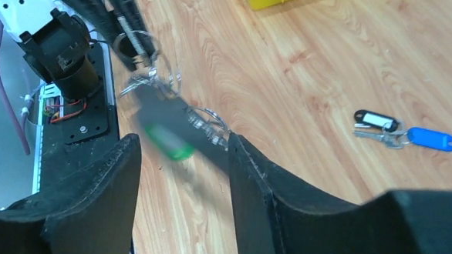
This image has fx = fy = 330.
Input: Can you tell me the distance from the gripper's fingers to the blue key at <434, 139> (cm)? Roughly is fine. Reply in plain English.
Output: 36 centimetres.
